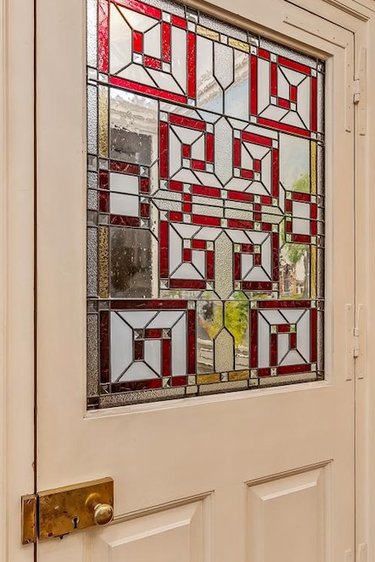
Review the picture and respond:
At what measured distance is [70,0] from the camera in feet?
3.74

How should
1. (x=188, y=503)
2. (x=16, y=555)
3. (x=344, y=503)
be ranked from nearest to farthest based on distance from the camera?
(x=16, y=555) → (x=188, y=503) → (x=344, y=503)

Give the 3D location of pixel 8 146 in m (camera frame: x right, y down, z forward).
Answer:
(-0.34, -0.26, 1.07)

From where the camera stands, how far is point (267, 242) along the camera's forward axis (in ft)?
4.82

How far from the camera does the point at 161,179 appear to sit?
4.20ft

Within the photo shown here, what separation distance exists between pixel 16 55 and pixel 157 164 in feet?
1.19

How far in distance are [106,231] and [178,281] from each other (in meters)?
0.21

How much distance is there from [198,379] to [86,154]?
0.58 metres

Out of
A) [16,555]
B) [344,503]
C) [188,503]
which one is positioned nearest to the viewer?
[16,555]

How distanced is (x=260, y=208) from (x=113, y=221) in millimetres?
434

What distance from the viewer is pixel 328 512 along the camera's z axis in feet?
5.12

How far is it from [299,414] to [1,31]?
115cm

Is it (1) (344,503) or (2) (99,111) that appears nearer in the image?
(2) (99,111)

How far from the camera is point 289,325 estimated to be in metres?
1.51

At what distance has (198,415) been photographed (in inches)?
51.4

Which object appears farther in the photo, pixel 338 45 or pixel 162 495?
pixel 338 45

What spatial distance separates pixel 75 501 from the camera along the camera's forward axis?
1117mm

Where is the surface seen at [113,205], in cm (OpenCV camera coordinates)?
(-16, -16, 121)

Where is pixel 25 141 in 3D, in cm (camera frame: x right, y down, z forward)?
(-31, -27, 109)

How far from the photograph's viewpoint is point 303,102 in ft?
5.09

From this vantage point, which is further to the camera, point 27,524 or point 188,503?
point 188,503

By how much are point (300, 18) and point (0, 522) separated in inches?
56.6

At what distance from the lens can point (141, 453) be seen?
4.00ft
